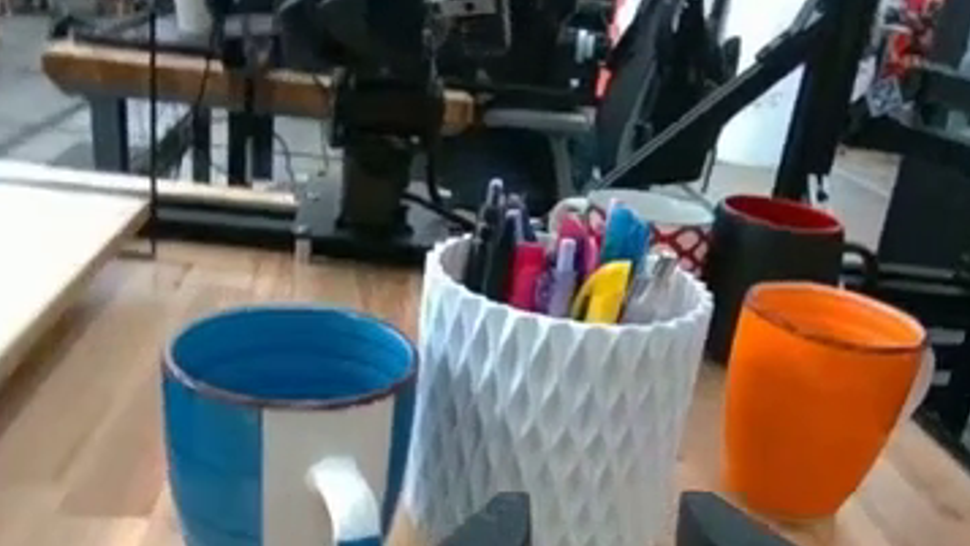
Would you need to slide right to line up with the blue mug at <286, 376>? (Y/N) N
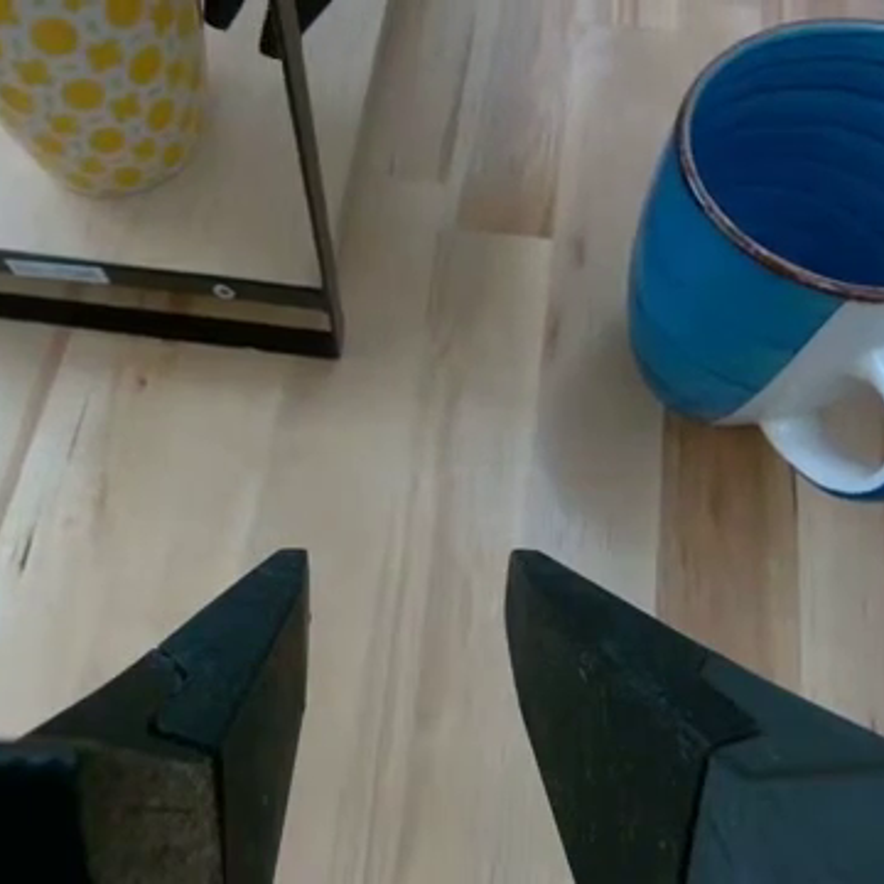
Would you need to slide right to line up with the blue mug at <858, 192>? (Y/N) Y
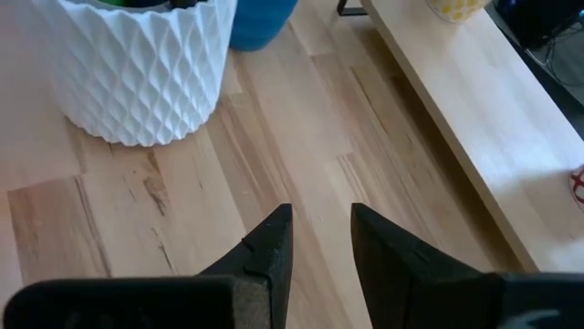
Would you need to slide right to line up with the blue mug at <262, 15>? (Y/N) N
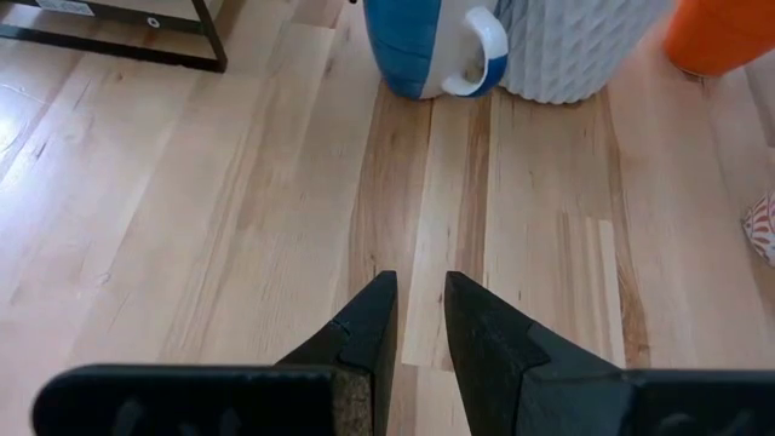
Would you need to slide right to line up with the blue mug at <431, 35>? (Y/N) Y
